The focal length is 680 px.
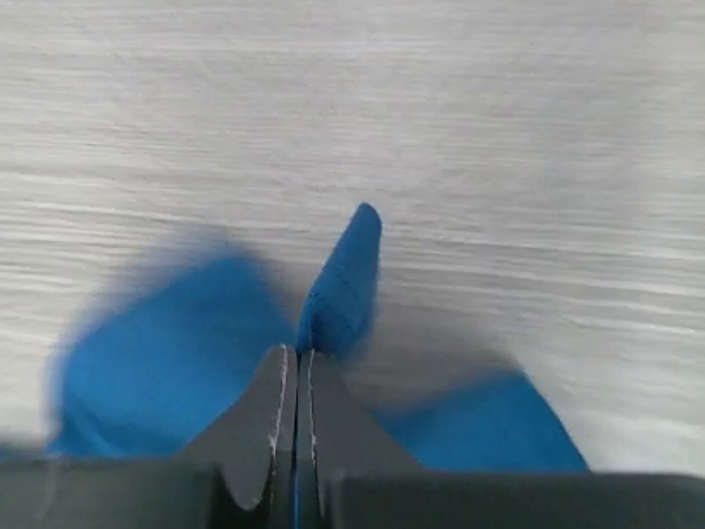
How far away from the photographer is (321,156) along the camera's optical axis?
0.862 feet

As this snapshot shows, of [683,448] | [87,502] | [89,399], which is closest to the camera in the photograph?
[87,502]

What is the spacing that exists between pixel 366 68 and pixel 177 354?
0.432 feet

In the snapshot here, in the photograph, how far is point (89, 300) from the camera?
273mm

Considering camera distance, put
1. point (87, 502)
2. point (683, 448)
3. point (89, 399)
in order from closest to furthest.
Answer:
point (87, 502) → point (683, 448) → point (89, 399)

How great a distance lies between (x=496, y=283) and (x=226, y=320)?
0.102 metres

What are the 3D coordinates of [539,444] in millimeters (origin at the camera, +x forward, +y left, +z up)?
(241, -66, -64)

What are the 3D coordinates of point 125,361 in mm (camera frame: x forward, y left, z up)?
(261, 89, -38)

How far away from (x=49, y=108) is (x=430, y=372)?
19.1 centimetres

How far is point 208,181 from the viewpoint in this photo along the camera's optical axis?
26.8cm

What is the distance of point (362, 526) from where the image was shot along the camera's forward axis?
0.035m

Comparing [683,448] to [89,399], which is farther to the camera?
[89,399]

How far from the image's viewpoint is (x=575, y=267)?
0.812ft

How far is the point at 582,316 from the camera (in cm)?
24.6

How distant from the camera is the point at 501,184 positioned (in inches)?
9.95

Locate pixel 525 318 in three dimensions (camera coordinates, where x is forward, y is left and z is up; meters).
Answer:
(0.249, -0.062, -0.020)

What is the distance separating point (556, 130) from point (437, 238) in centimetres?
5.8

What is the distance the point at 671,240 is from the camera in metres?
0.244

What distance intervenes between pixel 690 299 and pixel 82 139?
0.241 m

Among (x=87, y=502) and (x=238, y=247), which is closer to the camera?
(x=87, y=502)

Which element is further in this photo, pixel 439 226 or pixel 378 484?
pixel 439 226

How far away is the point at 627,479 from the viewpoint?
3.6 centimetres

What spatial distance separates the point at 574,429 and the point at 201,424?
0.446 feet
